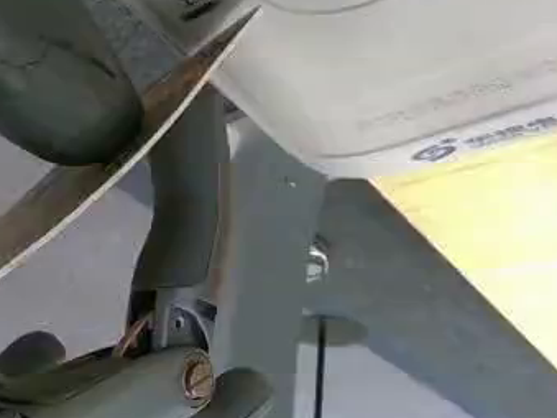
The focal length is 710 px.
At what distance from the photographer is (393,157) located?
177 millimetres

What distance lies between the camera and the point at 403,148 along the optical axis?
0.175 m

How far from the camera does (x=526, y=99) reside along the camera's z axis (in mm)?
159

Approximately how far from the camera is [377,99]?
0.525 feet

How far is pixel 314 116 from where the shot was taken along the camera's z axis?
16.5cm

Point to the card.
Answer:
(55,203)

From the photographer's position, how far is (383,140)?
172 millimetres

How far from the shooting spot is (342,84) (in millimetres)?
156
